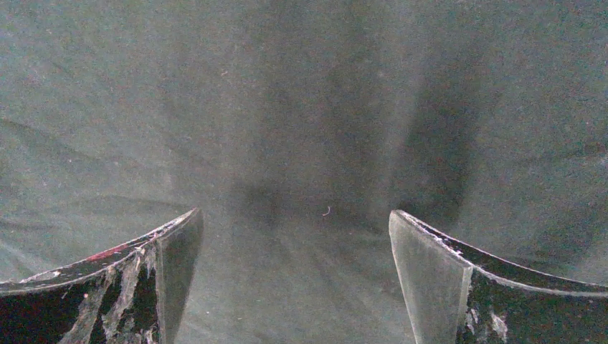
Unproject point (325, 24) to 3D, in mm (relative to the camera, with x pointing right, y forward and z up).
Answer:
(10, 145, 70)

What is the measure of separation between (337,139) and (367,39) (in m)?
0.048

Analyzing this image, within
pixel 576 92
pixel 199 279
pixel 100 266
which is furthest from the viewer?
pixel 199 279

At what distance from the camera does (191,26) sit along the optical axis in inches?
6.37

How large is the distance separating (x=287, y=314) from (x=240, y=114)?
12.0 centimetres

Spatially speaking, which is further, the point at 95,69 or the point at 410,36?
the point at 95,69

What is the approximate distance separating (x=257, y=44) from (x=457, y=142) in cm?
10.7

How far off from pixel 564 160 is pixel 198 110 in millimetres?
177

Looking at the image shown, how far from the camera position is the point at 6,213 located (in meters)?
0.230

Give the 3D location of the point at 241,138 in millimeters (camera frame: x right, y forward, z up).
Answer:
(-34, 168, 19)

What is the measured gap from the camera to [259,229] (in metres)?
0.177

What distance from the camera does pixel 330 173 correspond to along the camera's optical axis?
15.9 cm

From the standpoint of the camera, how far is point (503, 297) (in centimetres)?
6.5

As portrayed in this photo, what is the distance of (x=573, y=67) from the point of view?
12.5 centimetres

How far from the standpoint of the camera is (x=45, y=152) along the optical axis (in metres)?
0.207

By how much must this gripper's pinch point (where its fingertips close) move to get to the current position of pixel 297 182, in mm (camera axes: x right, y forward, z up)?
(0, 16, 16)

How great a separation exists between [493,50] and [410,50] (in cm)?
3.4

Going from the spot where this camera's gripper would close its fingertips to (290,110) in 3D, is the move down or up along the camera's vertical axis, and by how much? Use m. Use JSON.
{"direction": "up", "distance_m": 0.053}

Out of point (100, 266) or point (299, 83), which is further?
point (299, 83)

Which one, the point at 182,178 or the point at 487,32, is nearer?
the point at 487,32

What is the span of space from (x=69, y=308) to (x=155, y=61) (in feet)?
0.477

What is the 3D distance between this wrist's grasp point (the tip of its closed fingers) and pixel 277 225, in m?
0.028

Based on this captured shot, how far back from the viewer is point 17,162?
8.50 inches

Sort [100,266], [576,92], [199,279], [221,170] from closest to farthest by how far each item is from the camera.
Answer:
[100,266]
[576,92]
[221,170]
[199,279]

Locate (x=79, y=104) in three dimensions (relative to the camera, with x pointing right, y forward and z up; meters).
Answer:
(-0.140, 0.191, 0.043)

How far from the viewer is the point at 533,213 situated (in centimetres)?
13.9

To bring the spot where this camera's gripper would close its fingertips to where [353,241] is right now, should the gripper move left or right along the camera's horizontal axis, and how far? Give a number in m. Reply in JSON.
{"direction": "right", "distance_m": 0.030}
